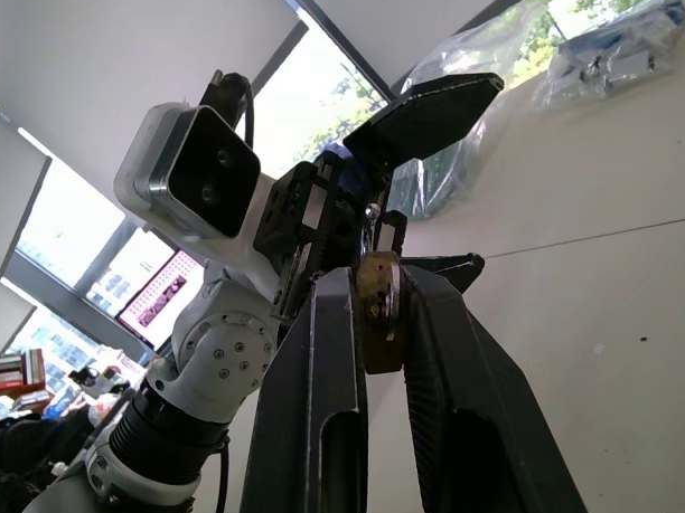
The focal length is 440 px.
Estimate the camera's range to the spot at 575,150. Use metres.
0.421

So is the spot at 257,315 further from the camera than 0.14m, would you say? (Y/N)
Y

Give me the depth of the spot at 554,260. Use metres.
0.340

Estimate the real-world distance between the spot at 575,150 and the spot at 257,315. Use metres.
0.351

